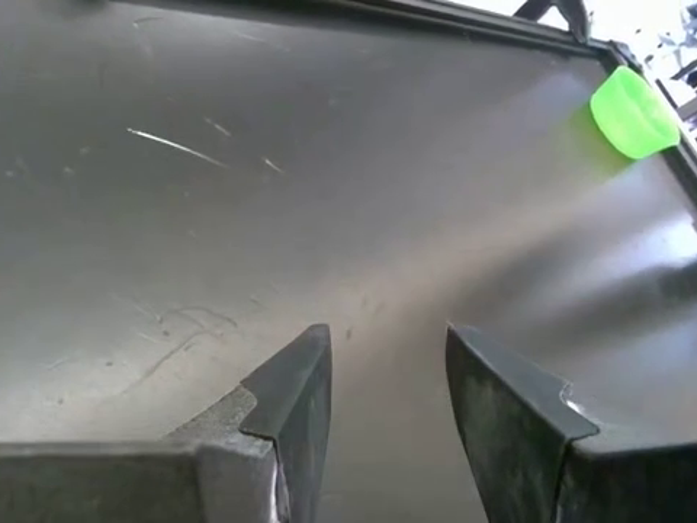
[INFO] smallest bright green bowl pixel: column 632, row 111
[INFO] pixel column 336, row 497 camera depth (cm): 20
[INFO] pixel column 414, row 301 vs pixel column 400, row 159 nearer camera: pixel column 414, row 301
